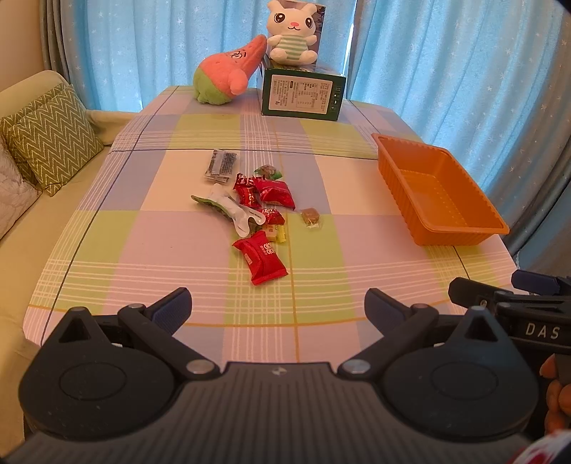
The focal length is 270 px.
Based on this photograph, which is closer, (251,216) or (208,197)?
(251,216)

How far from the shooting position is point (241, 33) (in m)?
0.80

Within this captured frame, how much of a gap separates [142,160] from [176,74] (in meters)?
0.71

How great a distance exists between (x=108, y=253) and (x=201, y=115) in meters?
0.42

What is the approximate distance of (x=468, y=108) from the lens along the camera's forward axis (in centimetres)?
79.1

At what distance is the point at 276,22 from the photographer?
1.647 feet

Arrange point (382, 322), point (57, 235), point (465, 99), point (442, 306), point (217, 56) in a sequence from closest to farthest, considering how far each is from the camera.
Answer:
point (382, 322) < point (442, 306) < point (217, 56) < point (57, 235) < point (465, 99)

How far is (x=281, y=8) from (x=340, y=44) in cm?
29.8

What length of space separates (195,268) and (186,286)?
27 mm

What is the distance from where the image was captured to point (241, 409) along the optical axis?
0.150ft

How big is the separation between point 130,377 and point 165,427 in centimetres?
1.9

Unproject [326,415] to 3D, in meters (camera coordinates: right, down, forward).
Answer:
(0.010, 0.039, 0.044)

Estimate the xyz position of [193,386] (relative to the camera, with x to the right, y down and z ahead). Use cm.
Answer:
(-2.0, 3.7, 5.2)

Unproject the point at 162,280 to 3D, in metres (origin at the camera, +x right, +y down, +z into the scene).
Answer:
(-0.138, 0.065, 0.292)

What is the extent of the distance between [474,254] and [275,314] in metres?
0.37

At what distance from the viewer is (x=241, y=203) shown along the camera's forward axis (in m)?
0.39

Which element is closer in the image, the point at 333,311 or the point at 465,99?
the point at 333,311

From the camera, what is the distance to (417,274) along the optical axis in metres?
0.34

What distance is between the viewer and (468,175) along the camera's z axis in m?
0.45

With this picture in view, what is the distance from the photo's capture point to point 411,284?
328mm

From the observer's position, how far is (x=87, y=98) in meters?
1.04

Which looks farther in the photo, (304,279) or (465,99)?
(465,99)

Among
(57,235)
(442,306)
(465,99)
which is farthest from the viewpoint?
(465,99)
